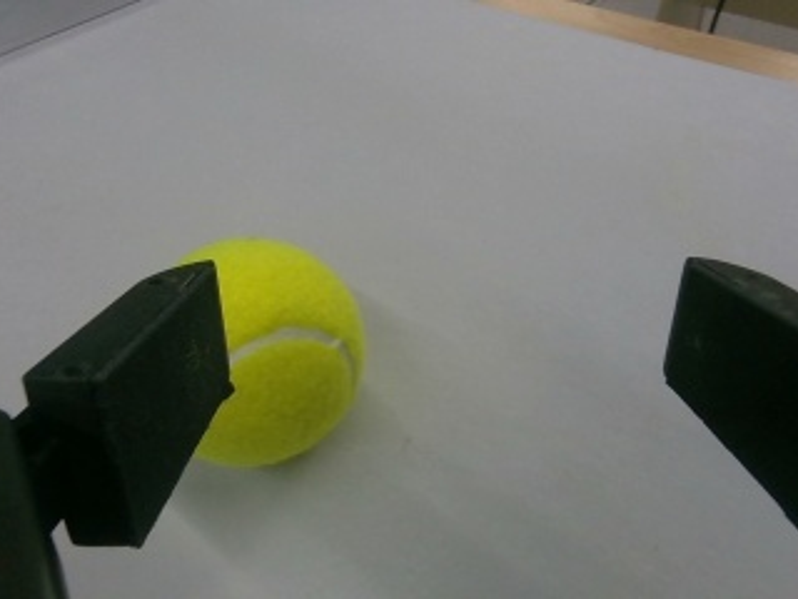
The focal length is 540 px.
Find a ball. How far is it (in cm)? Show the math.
Position in the image: (283, 358)
Endpoints: (269, 241), (286, 460)
Size in the image = √((286 − 269)² + (460 − 241)²) = 220 px
Real size ≈ 6.1 cm
Distance from the camera = focal length × real size / size in the image = 540 × 6.1 / 220 = 15.0 cm
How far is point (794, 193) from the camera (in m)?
0.26
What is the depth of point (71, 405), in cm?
6.4
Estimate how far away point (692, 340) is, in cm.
9.2
